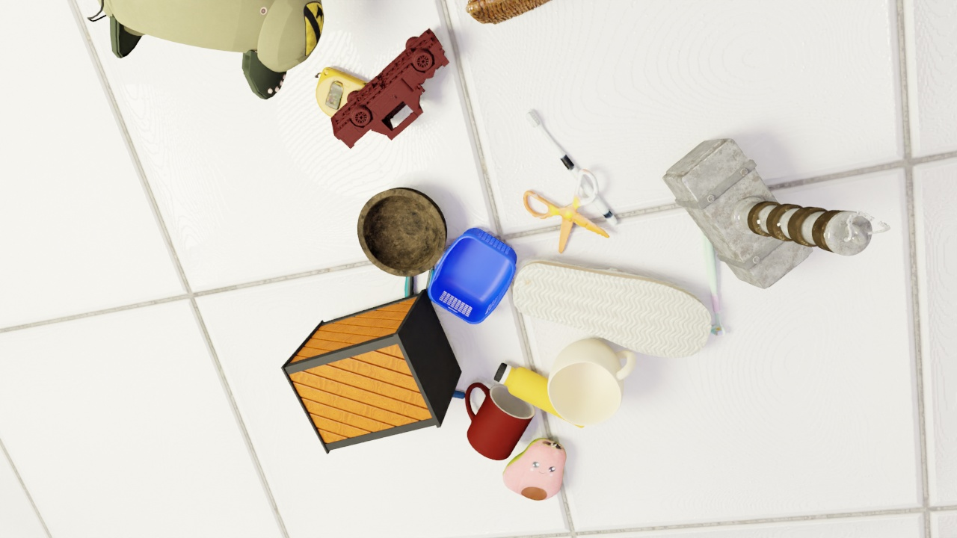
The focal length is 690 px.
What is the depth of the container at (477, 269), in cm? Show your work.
Opposite edges: (497, 238), (449, 312)
True size ~ 12.0 cm
Size in the image = sqrt((497 - 449)**2 + (312 - 238)**2) = 88 px
Distance from the camera = focal length * true size / size in the image = 690 * 12.0 / 88 = 94.1 cm
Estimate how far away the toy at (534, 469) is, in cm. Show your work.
Opposite edges: (504, 469), (564, 469)
True size ~ 9.0 cm
Size in the image = 564 - 504 = 60 px
Distance from the camera = focal length * true size / size in the image = 690 * 9.0 / 60 = 103.5 cm
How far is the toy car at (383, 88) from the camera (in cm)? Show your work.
Opposite edges: (338, 139), (441, 44)
True size ~ 17.5 cm
Size in the image = sqrt((441 - 338)**2 + (139 - 44)**2) = 140 px
Distance from the camera = focal length * true size / size in the image = 690 * 17.5 / 140 = 86.2 cm
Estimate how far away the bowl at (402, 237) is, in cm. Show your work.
Opposite edges: (357, 232), (446, 232)
True size ~ 12.2 cm
Size in the image = 446 - 357 = 89 px
Distance from the camera = focal length * true size / size in the image = 690 * 12.2 / 89 = 94.6 cm
